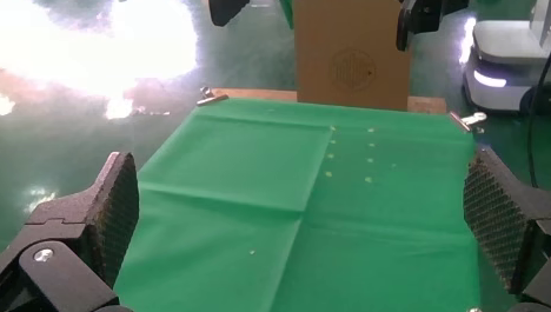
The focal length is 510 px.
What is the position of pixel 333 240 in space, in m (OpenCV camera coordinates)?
(0.089, 0.130, 0.792)

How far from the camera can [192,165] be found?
92.6 centimetres

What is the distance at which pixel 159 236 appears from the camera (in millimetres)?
780

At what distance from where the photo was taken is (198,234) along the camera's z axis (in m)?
0.79

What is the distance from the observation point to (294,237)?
2.606ft

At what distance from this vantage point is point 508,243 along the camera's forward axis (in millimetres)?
130

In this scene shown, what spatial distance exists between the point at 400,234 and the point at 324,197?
0.463 ft

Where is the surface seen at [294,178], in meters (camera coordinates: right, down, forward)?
(0.034, 0.039, 0.912)

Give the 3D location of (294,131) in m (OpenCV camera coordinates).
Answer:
(0.039, -0.050, 1.034)

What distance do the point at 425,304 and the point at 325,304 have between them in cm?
13.6

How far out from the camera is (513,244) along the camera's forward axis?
127 mm

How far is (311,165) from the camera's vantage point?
3.099ft

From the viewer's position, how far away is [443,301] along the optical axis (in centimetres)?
70.5

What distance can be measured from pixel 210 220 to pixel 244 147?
20.5cm

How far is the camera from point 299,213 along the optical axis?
32.98 inches
